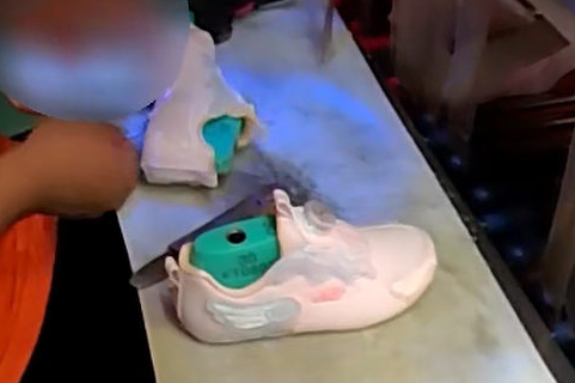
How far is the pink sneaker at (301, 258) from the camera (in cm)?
60.8
